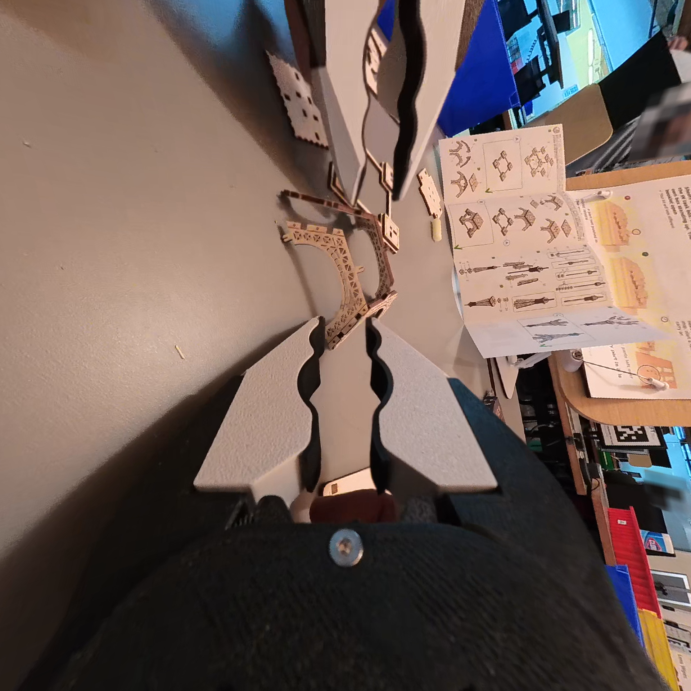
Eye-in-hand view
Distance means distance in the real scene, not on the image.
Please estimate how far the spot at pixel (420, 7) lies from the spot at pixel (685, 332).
Somewhere around 42.6 cm.
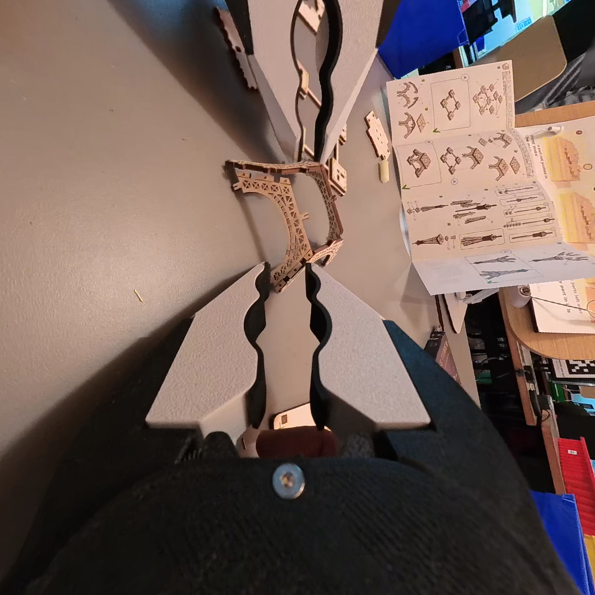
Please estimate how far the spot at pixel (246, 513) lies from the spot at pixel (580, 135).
Somewhere around 55.7 cm.
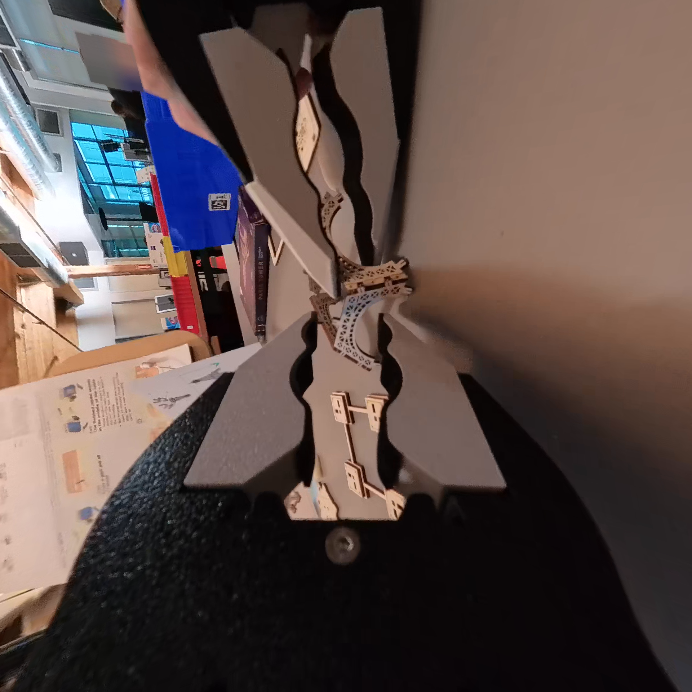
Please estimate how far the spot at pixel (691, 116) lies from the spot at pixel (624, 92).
Somewhere around 1.6 cm.
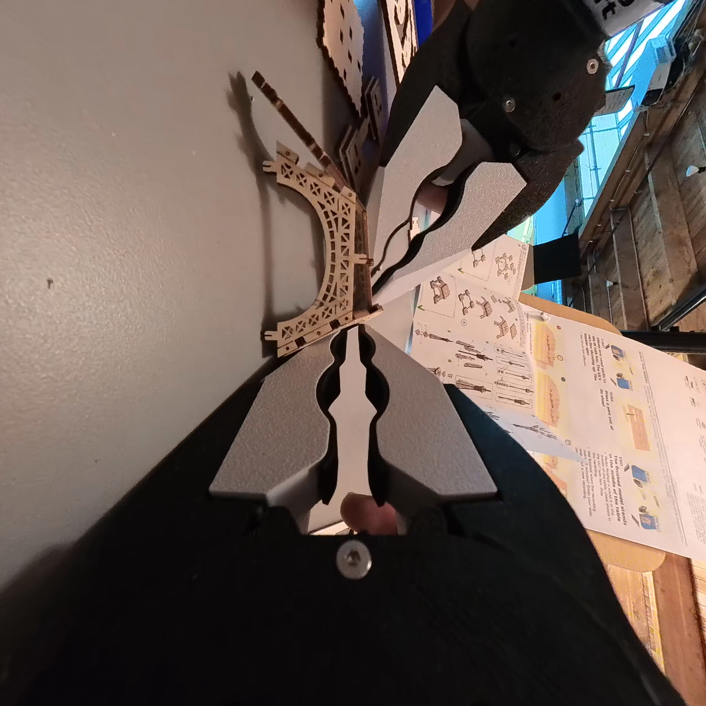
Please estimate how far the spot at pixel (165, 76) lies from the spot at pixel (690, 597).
Somewhere around 602.2 cm.
